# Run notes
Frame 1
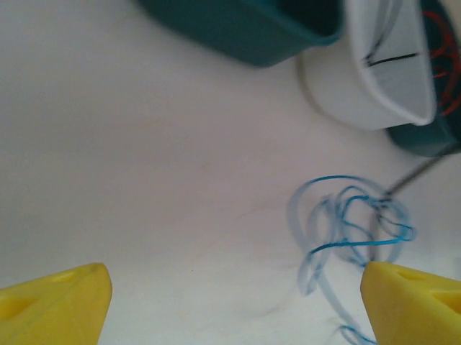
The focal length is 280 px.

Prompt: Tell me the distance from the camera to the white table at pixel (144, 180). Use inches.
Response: 6.5 in

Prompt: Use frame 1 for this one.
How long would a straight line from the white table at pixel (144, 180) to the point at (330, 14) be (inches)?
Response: 7.5 in

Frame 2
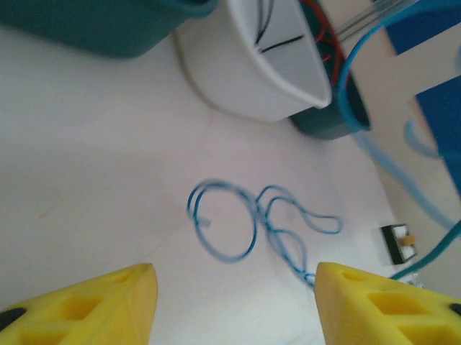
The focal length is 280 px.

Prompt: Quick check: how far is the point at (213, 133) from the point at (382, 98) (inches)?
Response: 25.1 in

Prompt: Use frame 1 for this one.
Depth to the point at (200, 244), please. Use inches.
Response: 7.1 in

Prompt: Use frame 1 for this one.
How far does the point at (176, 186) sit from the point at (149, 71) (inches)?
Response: 3.0 in

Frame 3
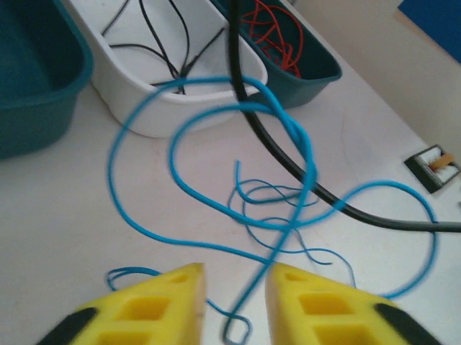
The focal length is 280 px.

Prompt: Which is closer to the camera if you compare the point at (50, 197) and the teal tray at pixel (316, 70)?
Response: The point at (50, 197)

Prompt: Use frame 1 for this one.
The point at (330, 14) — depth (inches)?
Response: 8.7 in

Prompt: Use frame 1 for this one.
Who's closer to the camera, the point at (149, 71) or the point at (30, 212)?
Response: The point at (30, 212)

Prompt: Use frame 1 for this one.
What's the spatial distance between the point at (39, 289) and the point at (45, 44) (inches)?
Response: 5.2 in

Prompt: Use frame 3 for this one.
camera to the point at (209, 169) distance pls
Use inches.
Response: 10.6 in

